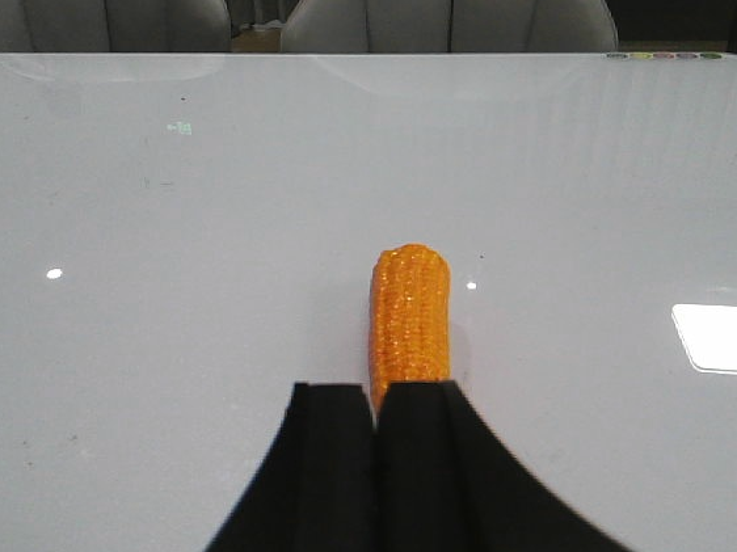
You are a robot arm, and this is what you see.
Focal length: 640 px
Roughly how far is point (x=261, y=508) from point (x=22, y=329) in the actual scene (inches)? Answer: About 14.2 in.
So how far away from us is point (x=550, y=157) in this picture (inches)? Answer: About 22.3 in.
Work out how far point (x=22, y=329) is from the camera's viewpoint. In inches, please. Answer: About 15.3 in.
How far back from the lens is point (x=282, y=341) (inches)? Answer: About 14.8 in.
